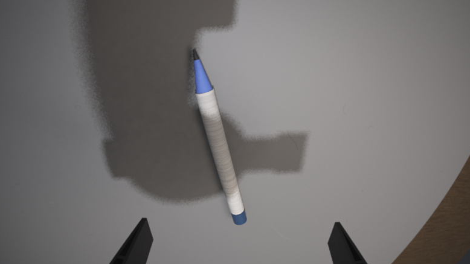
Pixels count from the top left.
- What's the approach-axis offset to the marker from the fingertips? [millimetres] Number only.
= 63
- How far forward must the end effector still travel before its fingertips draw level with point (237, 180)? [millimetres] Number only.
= 78
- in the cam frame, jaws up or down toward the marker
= up
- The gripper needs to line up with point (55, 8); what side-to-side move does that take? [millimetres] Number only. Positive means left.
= 122
